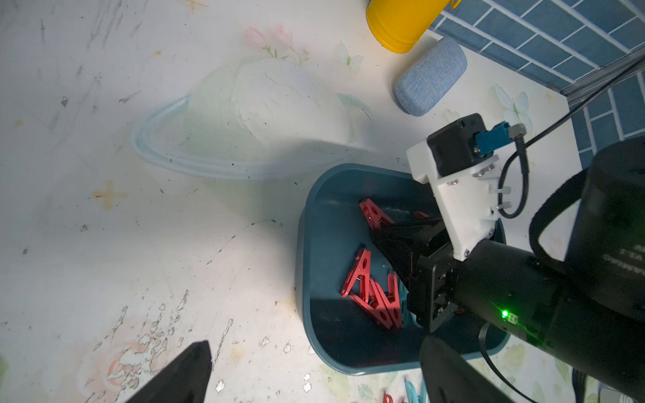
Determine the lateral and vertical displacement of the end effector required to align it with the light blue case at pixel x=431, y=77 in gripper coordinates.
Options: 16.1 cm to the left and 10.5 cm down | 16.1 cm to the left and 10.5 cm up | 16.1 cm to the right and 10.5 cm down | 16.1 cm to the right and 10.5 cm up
16.1 cm to the right and 10.5 cm up
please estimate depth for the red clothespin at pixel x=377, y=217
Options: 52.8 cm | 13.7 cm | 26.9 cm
26.9 cm
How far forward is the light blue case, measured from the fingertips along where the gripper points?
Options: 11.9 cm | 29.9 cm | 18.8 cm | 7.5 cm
29.9 cm
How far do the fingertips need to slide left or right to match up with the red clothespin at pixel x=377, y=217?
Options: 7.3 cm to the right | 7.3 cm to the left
7.3 cm to the right
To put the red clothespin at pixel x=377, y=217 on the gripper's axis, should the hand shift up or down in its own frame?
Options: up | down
down
